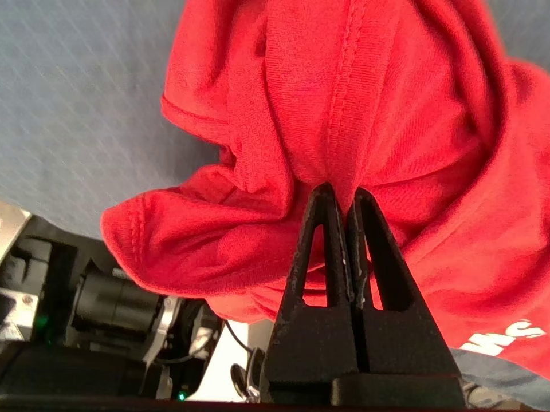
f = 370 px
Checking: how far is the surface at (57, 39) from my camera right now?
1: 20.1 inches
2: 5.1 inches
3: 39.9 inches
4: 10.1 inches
2
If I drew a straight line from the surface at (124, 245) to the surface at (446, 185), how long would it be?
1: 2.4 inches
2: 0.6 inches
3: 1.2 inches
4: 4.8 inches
4
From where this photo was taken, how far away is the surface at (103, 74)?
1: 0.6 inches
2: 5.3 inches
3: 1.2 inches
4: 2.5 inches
2
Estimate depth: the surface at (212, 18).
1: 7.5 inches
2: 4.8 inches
2
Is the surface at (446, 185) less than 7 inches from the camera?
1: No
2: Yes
2
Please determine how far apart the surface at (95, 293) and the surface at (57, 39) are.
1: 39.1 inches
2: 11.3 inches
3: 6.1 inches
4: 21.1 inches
4
